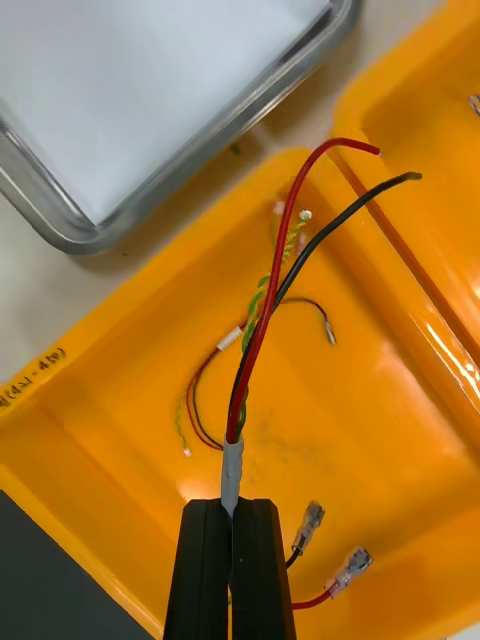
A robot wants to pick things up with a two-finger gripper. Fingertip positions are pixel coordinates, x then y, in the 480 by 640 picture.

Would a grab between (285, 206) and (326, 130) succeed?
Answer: No

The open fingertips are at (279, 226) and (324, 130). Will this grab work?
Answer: No

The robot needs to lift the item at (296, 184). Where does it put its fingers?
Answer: [[290, 144], [330, 181]]

